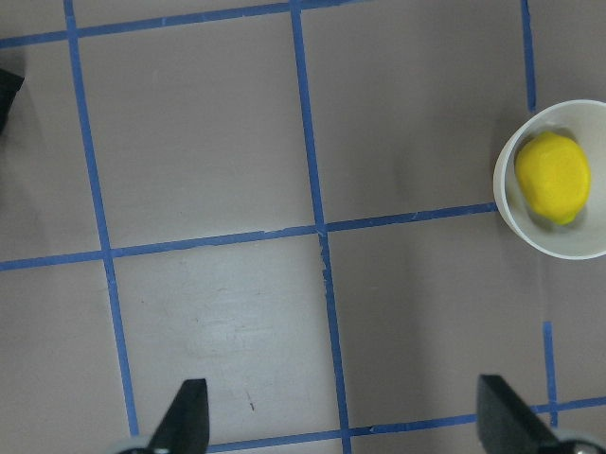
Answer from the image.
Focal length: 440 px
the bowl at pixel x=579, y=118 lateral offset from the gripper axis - 25.8 cm right
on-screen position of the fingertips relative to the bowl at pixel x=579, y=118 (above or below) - below
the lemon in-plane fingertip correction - 22.6 cm right / 8.8 cm up
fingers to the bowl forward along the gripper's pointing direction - 29.5 cm
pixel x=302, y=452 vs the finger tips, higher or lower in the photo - lower
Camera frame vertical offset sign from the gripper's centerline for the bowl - up
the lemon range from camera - 42.7 cm
